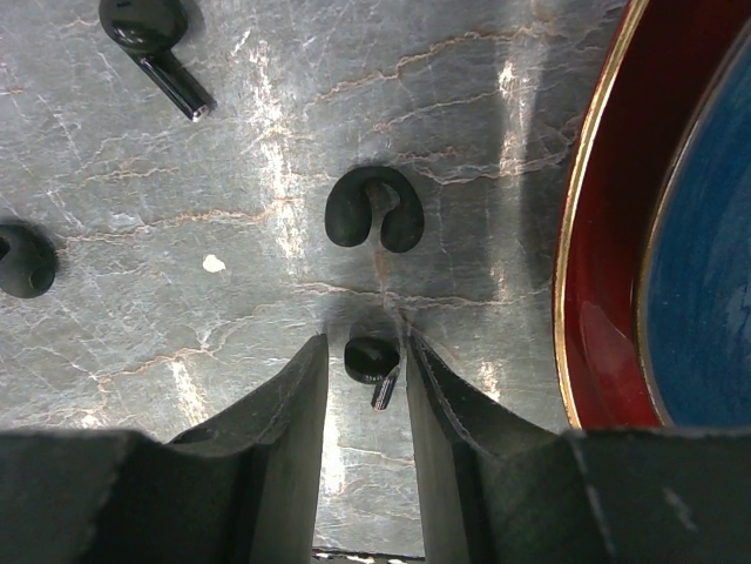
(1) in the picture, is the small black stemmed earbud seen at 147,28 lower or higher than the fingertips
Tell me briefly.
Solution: In the picture, the small black stemmed earbud seen at 147,28 appears higher than the fingertips.
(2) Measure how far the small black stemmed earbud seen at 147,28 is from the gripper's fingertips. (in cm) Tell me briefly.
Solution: Close to 10.4 centimetres.
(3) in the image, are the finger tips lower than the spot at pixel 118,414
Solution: No.
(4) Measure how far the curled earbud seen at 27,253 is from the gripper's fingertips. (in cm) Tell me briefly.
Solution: Close to 11.1 centimetres.
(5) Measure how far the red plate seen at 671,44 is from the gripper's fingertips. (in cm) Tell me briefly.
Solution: Close to 10.8 centimetres.
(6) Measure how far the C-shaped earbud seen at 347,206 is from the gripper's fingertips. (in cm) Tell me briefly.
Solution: Close to 5.1 centimetres.
